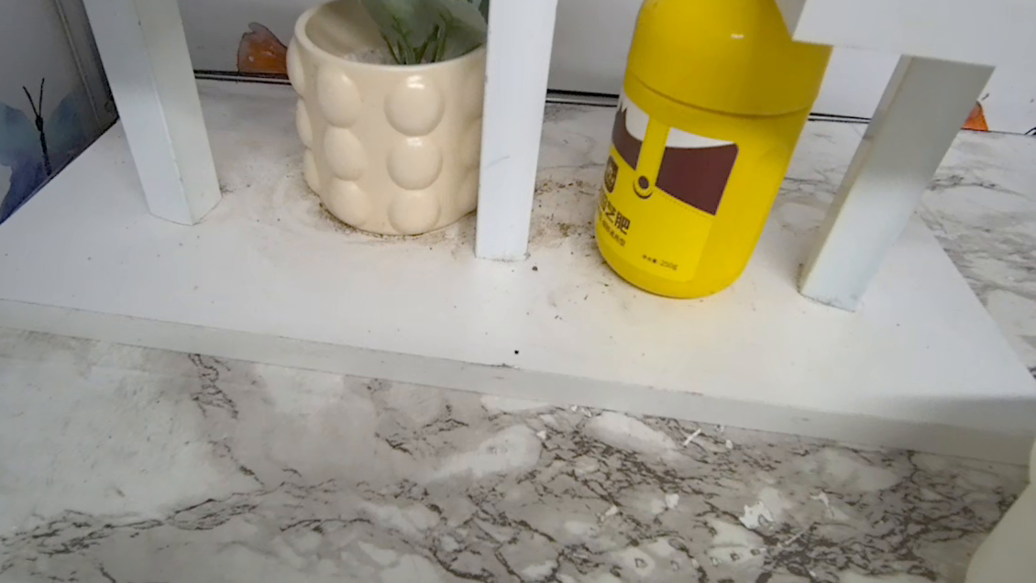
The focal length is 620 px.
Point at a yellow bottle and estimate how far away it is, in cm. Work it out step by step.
Location: (720, 76)
Edge pixels: (620, 100), (789, 159)
Size in pixels = sqrt((789 - 620)**2 + (159 - 100)**2) = 179 px
Physical size ~ 6.7 cm
Depth = focal length * physical size / size in pixels = 620 * 6.7 / 179 = 23.2 cm
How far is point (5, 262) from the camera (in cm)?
27.0
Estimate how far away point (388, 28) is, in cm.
27.6
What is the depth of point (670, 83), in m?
0.224
